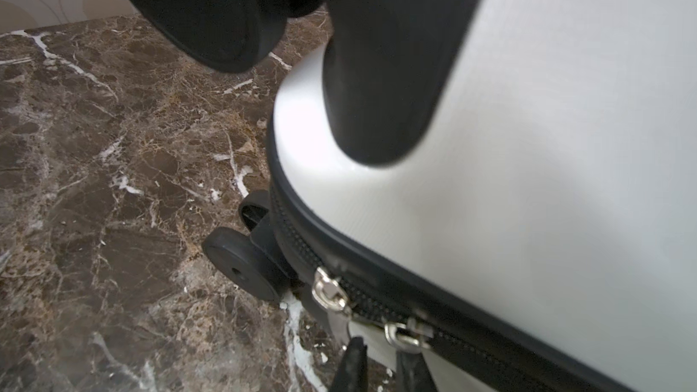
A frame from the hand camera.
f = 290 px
How far left or right of the fingertips is the black wheel near (230, 250), in cm?
9.0 centimeters to the left.
After a 9 centimeters push forward along its pointing axis, is the end effector still shy of the black wheel near (230, 250)? Return a boolean.
False
